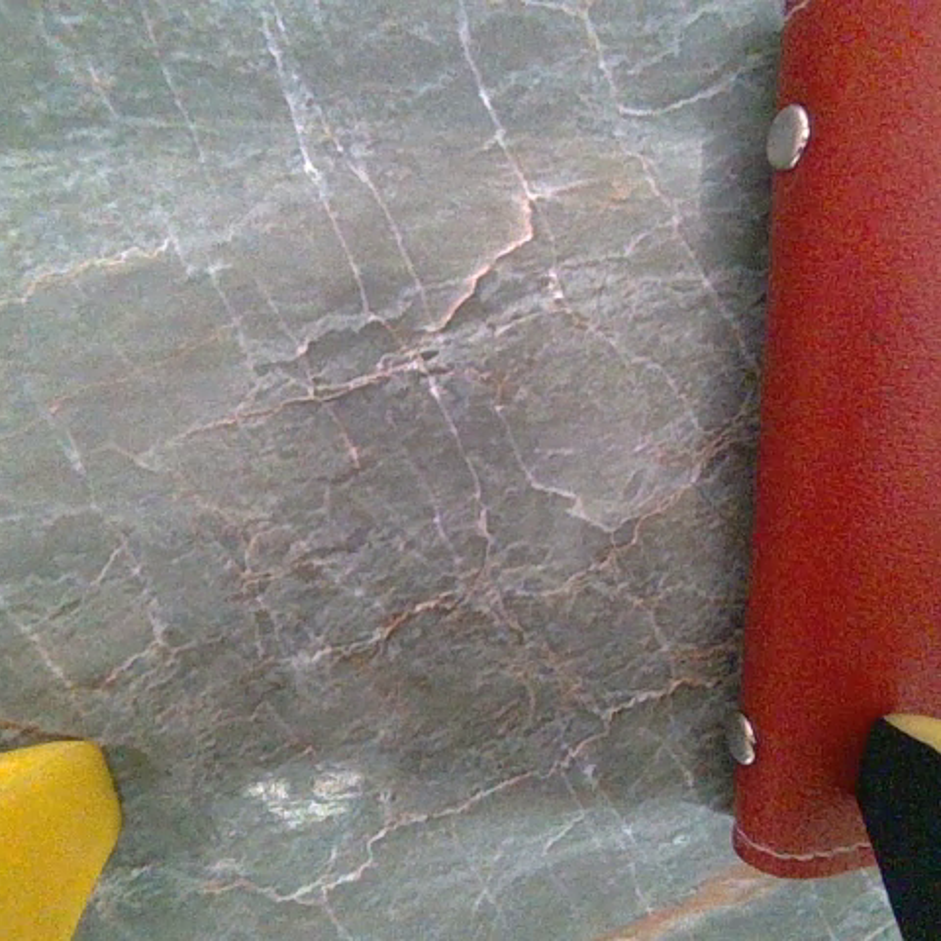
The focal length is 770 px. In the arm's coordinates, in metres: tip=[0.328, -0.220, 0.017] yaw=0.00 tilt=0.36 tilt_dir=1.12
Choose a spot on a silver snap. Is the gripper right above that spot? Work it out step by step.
Silver snap: pixel (789, 128)
Going straight down, the gripper lands at: (471, 734)
Error right in the image ≈ 0.034 m
Error up in the image ≈ 0.072 m
Image right, in the arm's axes = (cos(yaw), sin(yaw)) = (cos(0.00), sin(0.00)) = (1.000, 0.000)
Image up, in the arm's axes = (-sin(yaw), cos(yaw)) = (0.000, 1.000)
Move = error right × image right + error up × image up = 0.034 × (1.000, 0.000) + 0.072 × (0.000, 1.000) = (0.034, 0.072) m
New position = tip + move = (0.328, -0.220) + (0.034, 0.072) = (0.362, -0.148) m
Length of the move = √(0.034² + 0.072²) = 0.080 m
Lined up (within 0.02 m)? 0.080 ≥ 0.02, so no
